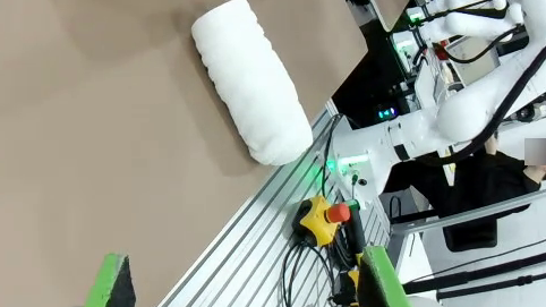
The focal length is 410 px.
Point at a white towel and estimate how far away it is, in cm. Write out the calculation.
Position in the image: (252, 77)
Opposite edges: (213, 9), (293, 160)
Apparent size = sqrt((293 - 213)^2 + (160 - 9)^2) = 171 px
Physical size: about 20.8 cm
Depth = focal length * physical size / apparent size = 410 * 20.8 / 171 = 49.9 cm
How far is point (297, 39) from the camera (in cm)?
74.6
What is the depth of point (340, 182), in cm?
99.0
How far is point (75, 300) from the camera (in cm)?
29.9
